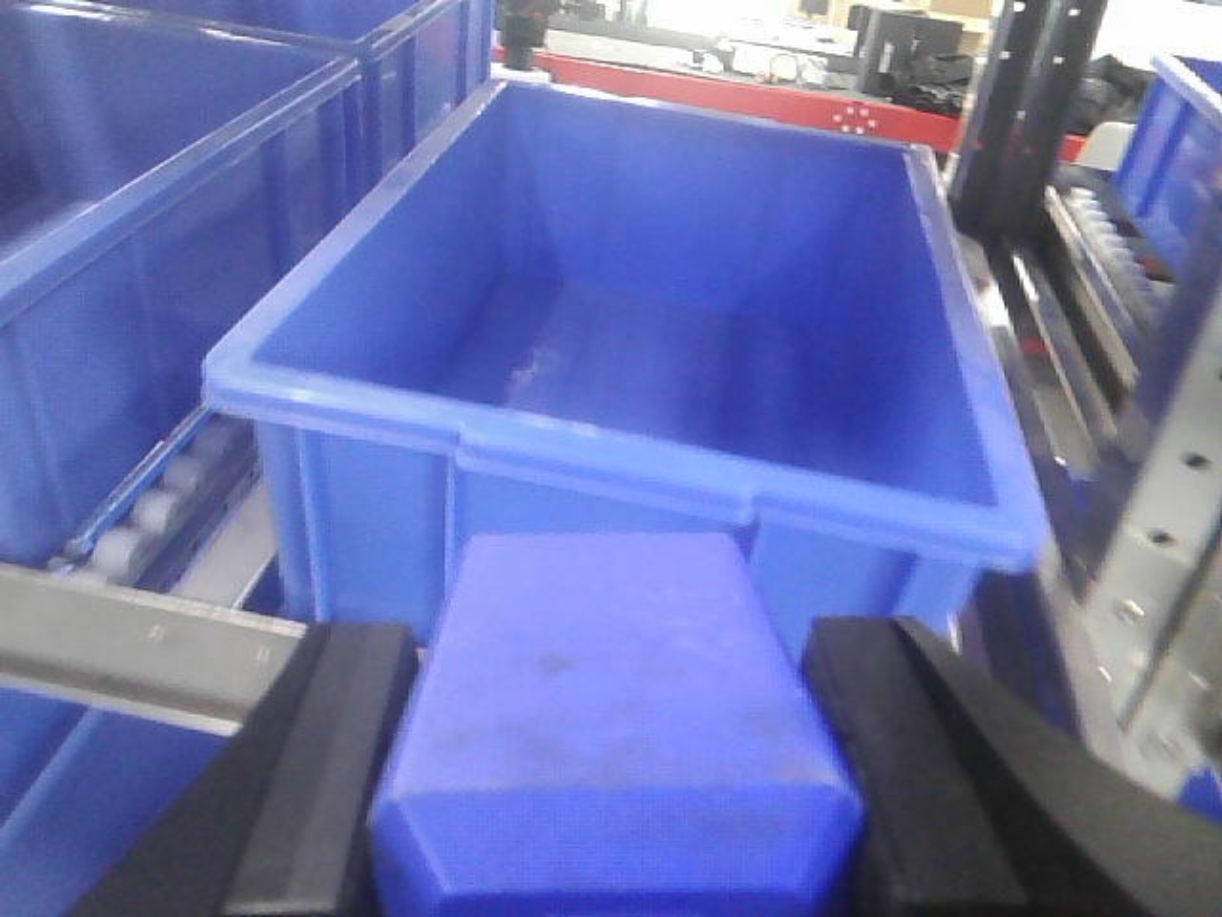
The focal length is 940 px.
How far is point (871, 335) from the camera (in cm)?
68.3
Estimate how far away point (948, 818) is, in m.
0.08
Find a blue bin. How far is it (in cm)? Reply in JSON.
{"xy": [608, 314], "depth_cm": 80.3}
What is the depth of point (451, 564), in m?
0.43
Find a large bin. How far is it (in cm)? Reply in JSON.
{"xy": [1169, 170], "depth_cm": 104.2}
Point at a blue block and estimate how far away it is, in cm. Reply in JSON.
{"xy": [613, 746], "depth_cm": 8.2}
